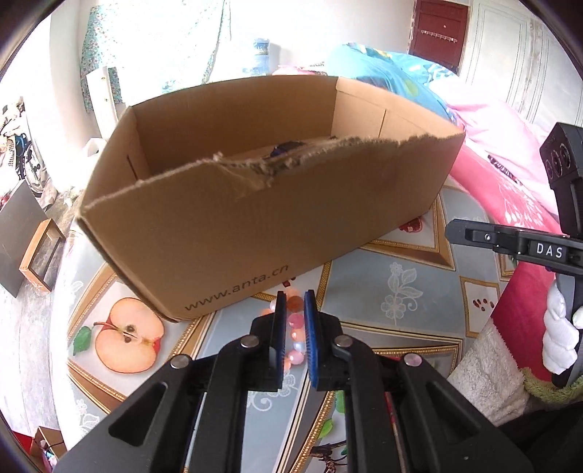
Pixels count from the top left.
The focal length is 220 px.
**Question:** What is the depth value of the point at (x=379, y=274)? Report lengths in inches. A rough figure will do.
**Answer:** 7

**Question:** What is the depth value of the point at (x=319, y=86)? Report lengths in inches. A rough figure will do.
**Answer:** 10

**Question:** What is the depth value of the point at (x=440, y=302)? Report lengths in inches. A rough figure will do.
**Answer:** 6

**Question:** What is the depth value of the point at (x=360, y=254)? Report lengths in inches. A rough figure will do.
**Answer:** 8

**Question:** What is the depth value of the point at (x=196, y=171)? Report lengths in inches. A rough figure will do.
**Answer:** 3

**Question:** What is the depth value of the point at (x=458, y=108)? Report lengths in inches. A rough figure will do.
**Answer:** 16

